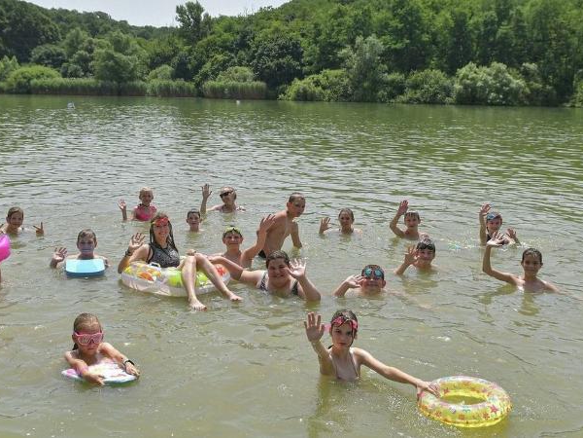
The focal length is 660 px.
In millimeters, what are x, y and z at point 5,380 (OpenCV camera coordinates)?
(-2872, 1614, 6482)

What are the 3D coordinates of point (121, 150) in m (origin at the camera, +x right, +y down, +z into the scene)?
(-6.82, -2.76, 26.16)

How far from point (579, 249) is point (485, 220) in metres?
1.72

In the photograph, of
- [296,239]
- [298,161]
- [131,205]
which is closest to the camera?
[296,239]

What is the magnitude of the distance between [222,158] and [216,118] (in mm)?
21643

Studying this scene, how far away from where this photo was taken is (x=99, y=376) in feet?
20.9

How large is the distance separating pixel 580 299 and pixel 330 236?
488 cm

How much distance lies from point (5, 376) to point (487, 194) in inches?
543

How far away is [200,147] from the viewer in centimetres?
2759

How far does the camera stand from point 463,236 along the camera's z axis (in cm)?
1325

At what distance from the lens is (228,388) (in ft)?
21.3

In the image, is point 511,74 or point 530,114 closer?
point 530,114

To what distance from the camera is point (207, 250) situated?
12.1 metres

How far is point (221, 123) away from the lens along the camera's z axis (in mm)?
40920

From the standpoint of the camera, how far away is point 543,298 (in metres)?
9.52

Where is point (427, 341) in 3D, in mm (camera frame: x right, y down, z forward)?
(1617, 1457, 7914)

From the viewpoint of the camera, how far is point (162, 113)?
1994 inches

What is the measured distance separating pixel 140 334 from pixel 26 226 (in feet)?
21.4

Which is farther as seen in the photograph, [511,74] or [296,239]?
[511,74]

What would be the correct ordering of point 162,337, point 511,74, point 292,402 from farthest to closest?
point 511,74 → point 162,337 → point 292,402

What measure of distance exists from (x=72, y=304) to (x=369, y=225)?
23.2ft

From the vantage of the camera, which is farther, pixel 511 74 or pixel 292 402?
pixel 511 74

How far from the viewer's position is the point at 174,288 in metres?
9.07
